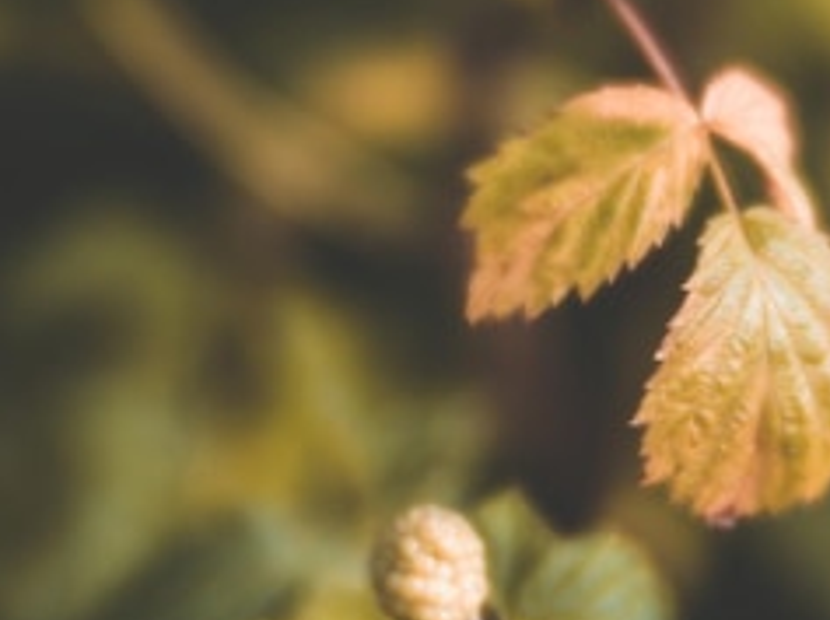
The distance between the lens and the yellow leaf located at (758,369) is 0.278 m.
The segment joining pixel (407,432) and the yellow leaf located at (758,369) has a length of 0.115 m.
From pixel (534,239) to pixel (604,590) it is 0.053 m.
